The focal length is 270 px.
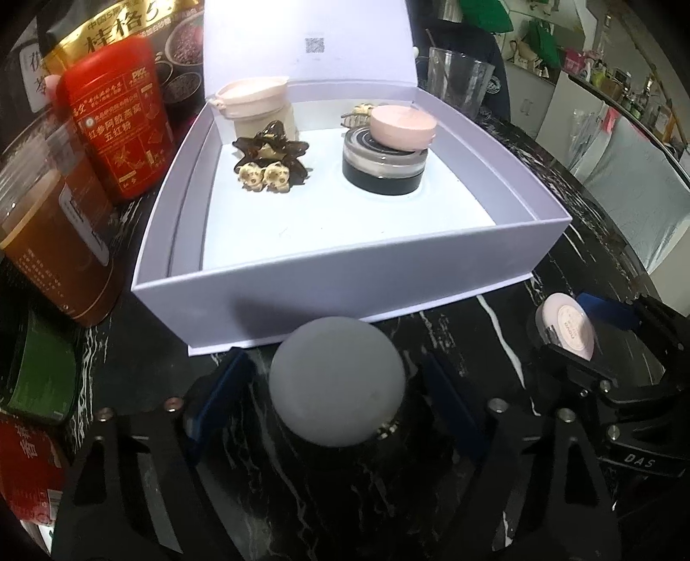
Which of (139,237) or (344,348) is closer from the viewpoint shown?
(344,348)

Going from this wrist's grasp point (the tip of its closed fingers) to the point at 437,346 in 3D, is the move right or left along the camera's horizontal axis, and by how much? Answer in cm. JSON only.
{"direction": "right", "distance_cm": 5.3}

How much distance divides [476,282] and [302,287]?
3.97 inches

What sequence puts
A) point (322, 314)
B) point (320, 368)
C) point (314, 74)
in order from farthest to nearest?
point (314, 74) > point (322, 314) > point (320, 368)

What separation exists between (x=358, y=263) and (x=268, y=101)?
0.494 ft

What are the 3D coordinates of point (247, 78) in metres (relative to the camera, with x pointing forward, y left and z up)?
(0.192, 0.087, 0.192)

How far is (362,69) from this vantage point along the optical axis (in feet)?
0.692

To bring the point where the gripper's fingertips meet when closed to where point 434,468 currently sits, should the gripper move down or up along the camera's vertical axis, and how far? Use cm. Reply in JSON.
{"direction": "down", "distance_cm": 5.3}

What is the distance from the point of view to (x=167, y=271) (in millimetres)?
101

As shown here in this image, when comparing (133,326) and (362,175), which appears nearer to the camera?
(133,326)

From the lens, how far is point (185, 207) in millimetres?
133

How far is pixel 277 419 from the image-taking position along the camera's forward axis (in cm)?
10.4

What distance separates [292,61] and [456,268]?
24.3 cm

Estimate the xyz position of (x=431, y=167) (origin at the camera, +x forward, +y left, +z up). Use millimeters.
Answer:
(220, -88, 101)

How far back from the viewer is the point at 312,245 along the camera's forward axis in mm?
160

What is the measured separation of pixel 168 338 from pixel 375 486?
0.128 m

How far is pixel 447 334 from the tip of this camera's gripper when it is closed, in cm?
6.0

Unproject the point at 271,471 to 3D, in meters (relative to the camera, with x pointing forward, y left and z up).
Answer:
(0.090, 0.028, -0.085)

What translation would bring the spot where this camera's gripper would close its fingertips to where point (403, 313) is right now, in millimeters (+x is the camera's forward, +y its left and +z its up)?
(5, -35, 16)

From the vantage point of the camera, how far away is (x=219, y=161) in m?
0.216

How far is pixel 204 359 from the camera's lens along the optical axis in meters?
0.118

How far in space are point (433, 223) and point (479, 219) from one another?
44 millimetres

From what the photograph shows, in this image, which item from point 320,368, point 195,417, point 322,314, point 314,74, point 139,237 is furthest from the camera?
point 314,74

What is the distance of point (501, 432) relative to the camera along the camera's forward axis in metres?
0.056

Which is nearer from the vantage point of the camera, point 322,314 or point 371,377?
point 371,377

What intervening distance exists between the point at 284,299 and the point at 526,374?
0.455ft

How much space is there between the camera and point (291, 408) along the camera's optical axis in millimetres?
78
